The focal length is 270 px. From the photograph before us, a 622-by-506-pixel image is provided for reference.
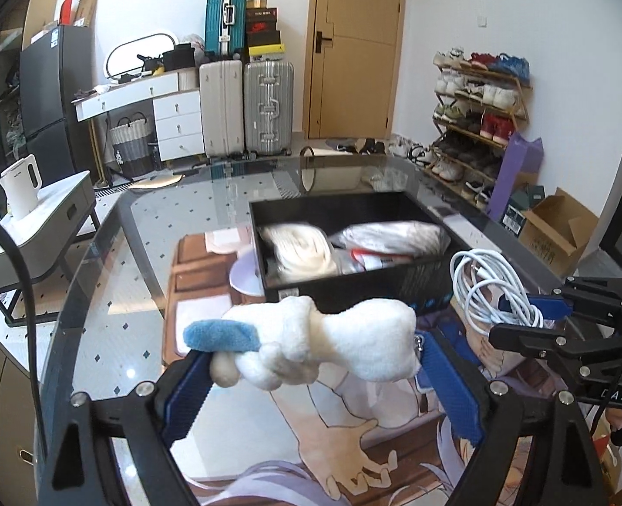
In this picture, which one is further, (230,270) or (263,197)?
(263,197)

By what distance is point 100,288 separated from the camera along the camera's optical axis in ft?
0.809

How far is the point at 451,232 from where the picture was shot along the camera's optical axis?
22.3cm

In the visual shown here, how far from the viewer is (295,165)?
1.853 ft

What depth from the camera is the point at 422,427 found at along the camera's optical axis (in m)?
0.149

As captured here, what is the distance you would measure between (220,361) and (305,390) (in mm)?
106

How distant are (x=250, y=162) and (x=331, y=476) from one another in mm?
590

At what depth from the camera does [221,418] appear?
0.153m

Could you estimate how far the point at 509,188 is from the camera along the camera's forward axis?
1.111 m

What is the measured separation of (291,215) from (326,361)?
0.178m

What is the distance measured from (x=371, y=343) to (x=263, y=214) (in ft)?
0.595

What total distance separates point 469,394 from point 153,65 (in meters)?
2.159

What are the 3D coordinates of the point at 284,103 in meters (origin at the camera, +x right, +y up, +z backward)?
(-0.193, 1.029, -1.643)

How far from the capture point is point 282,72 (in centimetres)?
149.1

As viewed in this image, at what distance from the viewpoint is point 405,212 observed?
28.5cm

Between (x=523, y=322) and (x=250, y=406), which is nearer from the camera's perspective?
(x=523, y=322)

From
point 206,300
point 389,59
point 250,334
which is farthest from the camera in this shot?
point 389,59

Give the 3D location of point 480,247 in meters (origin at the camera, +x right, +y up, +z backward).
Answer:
(0.245, 0.009, -0.332)

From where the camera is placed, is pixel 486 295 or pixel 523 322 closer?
pixel 523 322

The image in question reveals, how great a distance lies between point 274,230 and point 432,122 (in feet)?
7.391

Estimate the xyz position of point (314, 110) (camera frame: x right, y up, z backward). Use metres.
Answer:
(0.016, 1.293, -2.189)

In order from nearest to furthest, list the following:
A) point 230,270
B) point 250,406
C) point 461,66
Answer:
point 250,406
point 230,270
point 461,66

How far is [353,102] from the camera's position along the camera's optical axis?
7.285 ft
